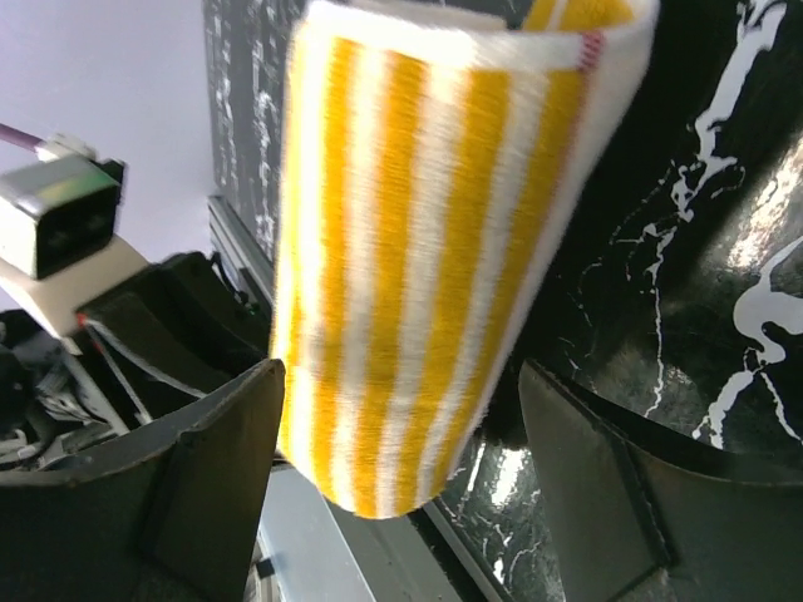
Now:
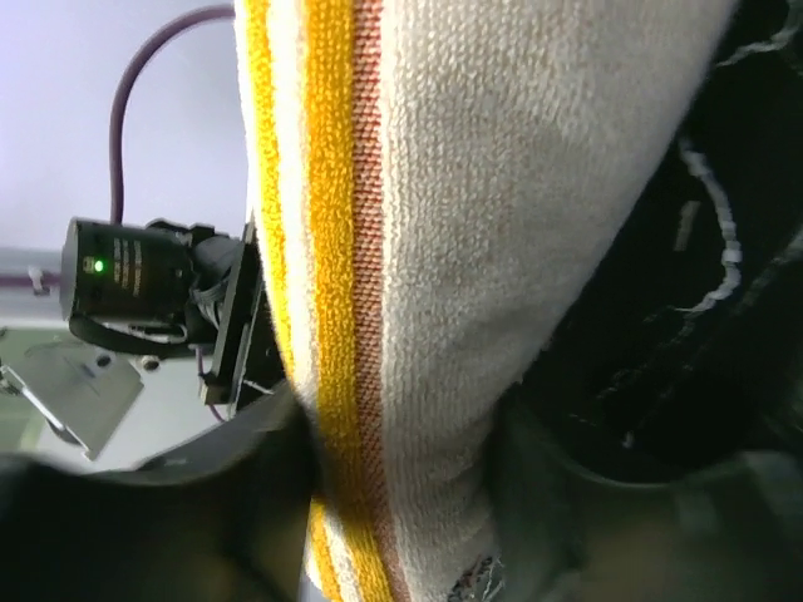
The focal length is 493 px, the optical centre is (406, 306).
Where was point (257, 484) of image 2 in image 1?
on the gripper
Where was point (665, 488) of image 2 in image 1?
on the gripper
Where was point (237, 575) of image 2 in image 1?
on the gripper
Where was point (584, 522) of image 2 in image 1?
on the gripper
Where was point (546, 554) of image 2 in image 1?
on the gripper
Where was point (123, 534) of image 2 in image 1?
on the gripper
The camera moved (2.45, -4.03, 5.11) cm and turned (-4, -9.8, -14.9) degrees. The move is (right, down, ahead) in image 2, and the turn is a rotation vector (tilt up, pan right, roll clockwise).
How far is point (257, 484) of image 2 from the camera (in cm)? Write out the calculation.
Match in image 1: it moves with the camera, so can't triangulate
Depth ~ 7.5 cm
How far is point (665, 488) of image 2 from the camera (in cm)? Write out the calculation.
Match in image 1: it moves with the camera, so can't triangulate
Depth ~ 4.3 cm
